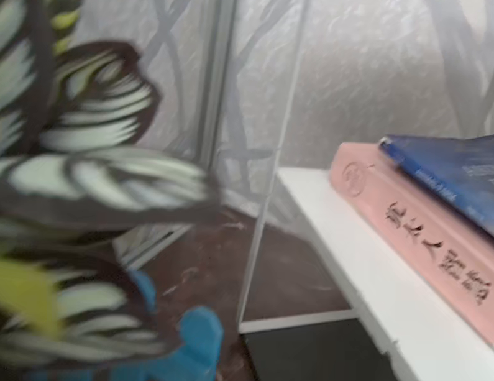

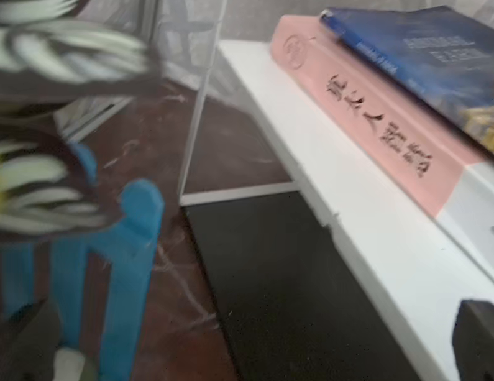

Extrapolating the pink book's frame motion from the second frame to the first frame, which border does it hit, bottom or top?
bottom
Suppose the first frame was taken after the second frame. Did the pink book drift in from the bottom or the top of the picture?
the top
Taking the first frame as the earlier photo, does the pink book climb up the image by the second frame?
yes
